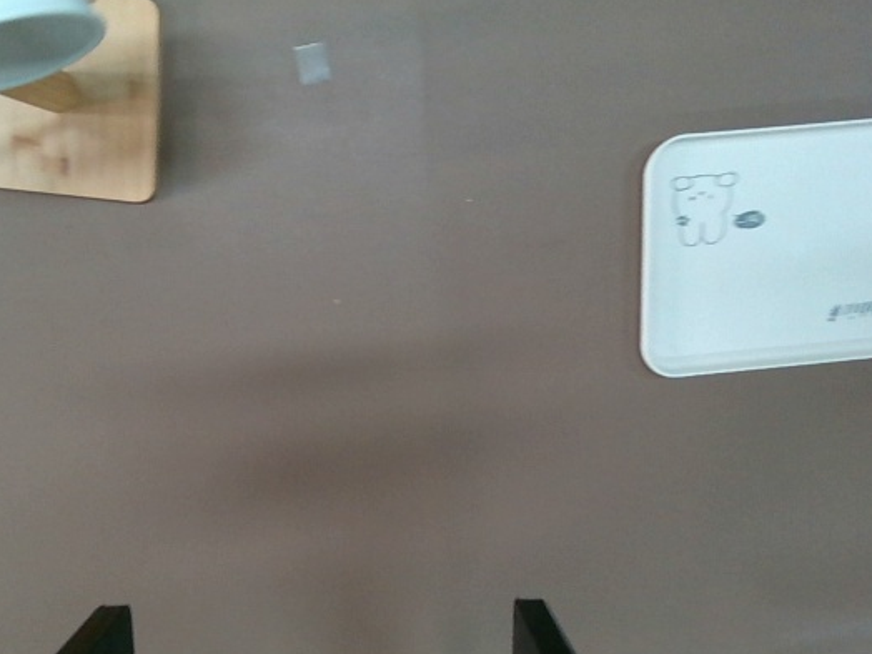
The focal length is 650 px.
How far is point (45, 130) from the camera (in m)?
0.528
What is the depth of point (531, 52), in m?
0.540
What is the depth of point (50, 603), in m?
0.644
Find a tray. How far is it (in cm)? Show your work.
Position in the image: (767, 220)
Endpoints: (767, 128), (767, 366)
Span in pixels = 366 − 128 = 238 px
Real span ≈ 21.9 cm
Distance = focal length × real span ÷ span in pixels = 650 × 21.9 ÷ 238 = 59.8 cm
